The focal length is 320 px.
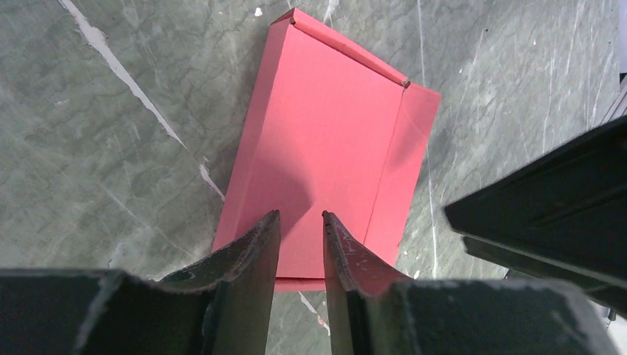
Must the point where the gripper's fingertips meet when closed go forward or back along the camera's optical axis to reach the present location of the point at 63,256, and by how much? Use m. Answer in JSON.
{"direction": "back", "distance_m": 0.022}

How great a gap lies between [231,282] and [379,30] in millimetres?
189

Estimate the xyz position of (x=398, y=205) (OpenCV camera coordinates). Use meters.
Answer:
(0.052, 0.016, 0.193)

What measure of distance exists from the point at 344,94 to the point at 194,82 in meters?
0.072

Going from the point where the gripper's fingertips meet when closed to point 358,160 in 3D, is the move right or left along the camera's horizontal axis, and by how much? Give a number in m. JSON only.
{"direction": "right", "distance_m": 0.031}

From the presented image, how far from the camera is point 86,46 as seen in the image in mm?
121

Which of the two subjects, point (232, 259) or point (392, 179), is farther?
point (392, 179)

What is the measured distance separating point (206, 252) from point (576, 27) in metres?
0.479

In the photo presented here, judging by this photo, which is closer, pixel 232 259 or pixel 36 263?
pixel 232 259

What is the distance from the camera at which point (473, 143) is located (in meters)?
0.287

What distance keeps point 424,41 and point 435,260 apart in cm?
18.1

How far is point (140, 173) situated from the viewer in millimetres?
139

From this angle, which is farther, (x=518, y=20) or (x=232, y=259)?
(x=518, y=20)

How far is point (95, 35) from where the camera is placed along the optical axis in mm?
122

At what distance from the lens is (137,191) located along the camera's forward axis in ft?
0.457

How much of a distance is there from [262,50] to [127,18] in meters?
0.060

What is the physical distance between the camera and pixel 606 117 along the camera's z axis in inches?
19.44

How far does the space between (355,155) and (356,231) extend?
4.4 centimetres

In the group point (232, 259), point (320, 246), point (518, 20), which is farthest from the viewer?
point (518, 20)

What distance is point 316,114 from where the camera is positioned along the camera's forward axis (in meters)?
0.156

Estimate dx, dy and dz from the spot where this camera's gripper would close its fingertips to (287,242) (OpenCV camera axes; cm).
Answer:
(-0.6, 1.3, 0.8)

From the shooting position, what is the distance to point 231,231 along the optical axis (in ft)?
0.476

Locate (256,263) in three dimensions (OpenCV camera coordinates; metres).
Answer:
(-0.017, 0.025, 0.096)

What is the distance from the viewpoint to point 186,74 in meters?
0.143

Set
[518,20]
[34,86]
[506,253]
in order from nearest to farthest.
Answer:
[34,86] → [506,253] → [518,20]

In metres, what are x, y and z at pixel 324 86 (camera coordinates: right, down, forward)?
(0.006, -0.045, 0.157)

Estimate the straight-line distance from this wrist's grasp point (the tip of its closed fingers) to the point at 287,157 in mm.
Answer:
28
